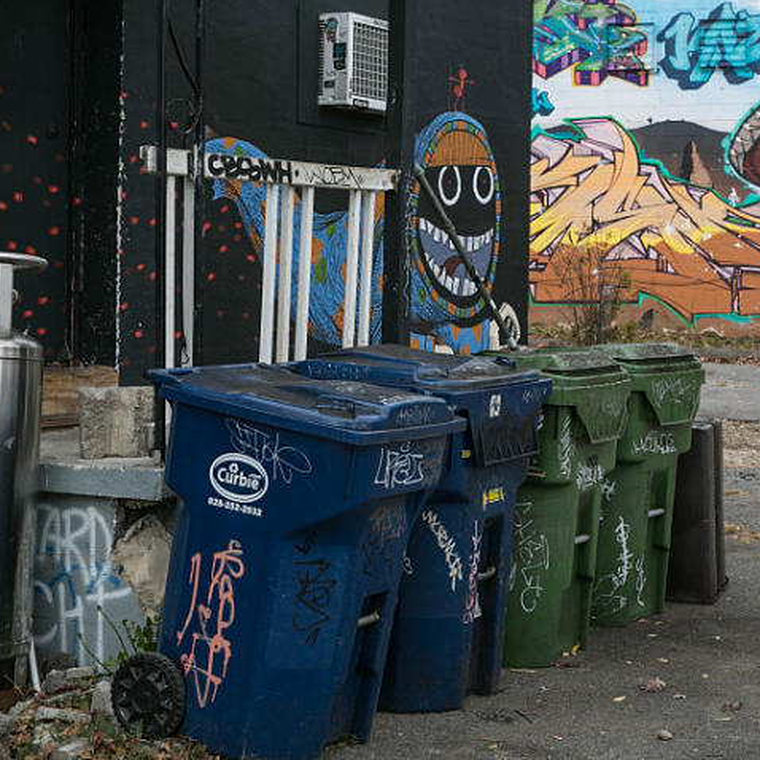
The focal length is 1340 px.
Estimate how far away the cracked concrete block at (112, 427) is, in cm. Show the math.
Edges: (77, 422), (156, 422)
Actual size ~ 30.2 cm
Size in the image = 156 - 77 = 79 px
Distance = focal length * actual size / size in the image = 1340 * 30.2 / 79 = 512.3 cm
